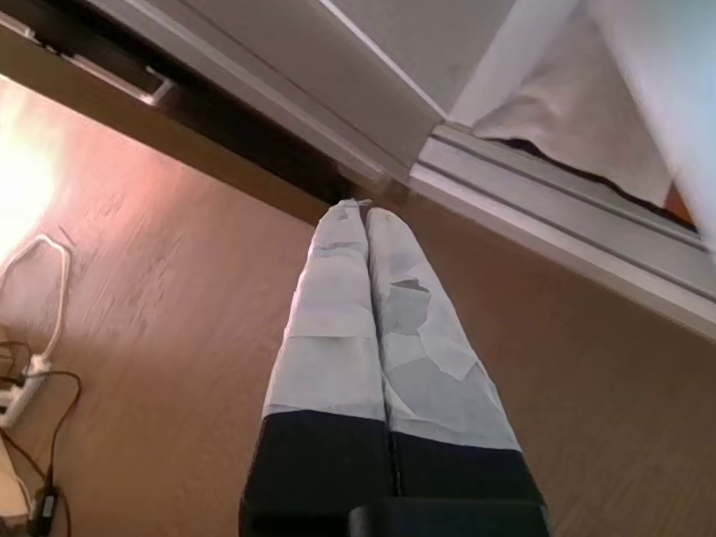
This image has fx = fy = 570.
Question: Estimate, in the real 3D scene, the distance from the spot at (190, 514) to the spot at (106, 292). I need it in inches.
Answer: 23.4 in

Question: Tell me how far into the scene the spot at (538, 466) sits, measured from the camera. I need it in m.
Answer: 0.688 m

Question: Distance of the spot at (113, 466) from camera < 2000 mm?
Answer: yes

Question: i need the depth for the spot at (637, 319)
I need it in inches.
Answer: 26.3 in

